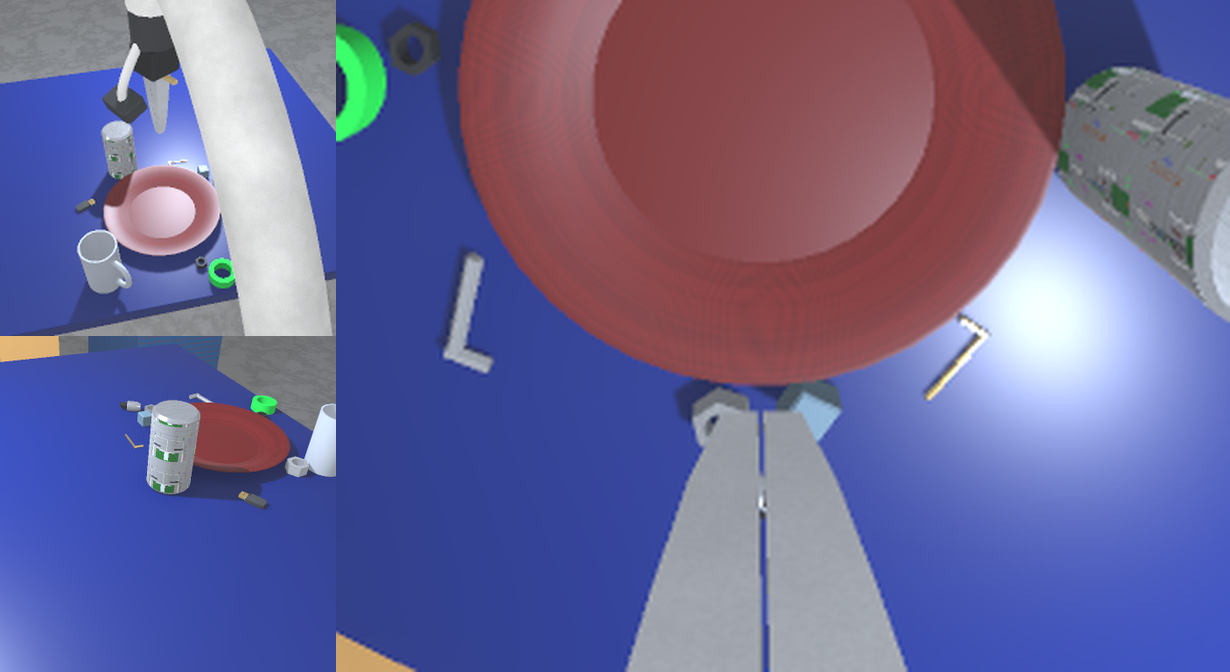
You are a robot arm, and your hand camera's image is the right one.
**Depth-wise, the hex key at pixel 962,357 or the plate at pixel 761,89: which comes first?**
the plate

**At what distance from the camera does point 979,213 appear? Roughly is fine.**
0.30 m

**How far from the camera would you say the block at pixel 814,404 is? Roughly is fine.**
0.33 m

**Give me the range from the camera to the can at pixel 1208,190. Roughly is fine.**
0.19 m

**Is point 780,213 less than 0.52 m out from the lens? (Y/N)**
Y

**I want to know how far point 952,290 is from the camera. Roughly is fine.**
0.31 m

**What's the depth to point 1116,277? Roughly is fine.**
0.33 m

